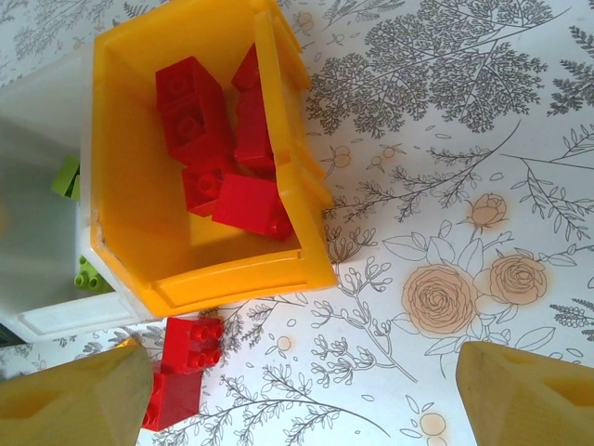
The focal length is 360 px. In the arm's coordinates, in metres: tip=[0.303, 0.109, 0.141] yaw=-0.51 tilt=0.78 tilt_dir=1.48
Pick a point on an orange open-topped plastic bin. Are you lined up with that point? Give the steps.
Orange open-topped plastic bin: pixel (214, 280)
Where the gripper would land if it went straight down: (385, 336)
Error right in the image: about -0.086 m
Error up in the image: about 0.033 m
Image right, in the arm's axes = (cos(yaw), sin(yaw)) = (cos(-0.51), sin(-0.51)) = (0.873, -0.488)
Image up, in the arm's axes = (-sin(yaw), cos(yaw)) = (0.488, 0.873)
Move = error right * image right + error up * image up = -0.086 * (0.873, -0.488) + 0.033 * (0.488, 0.873) = (-0.059, 0.071) m
Goal = tip + move = (0.303, 0.109) + (-0.059, 0.071) = (0.244, 0.180) m
Length of the move = sqrt((-0.059)^2 + 0.071^2) = 0.092 m
Lined up (within 0.02 m)? 0.092 >= 0.02, so no
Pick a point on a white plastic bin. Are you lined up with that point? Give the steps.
White plastic bin: pixel (56, 321)
Where the gripper would land if it went straight down: (385, 336)
Error right in the image: about -0.218 m
Error up in the image: about 0.012 m
Image right, in the arm's axes = (cos(yaw), sin(yaw)) = (cos(-0.51), sin(-0.51)) = (0.873, -0.488)
Image up, in the arm's axes = (-sin(yaw), cos(yaw)) = (0.488, 0.873)
Move = error right * image right + error up * image up = -0.218 * (0.873, -0.488) + 0.012 * (0.488, 0.873) = (-0.184, 0.117) m
Goal = tip + move = (0.303, 0.109) + (-0.184, 0.117) = (0.119, 0.226) m
Length of the move = sqrt((-0.184)^2 + 0.117^2) = 0.218 m
Lined up (within 0.02 m)? 0.218 >= 0.02, so no
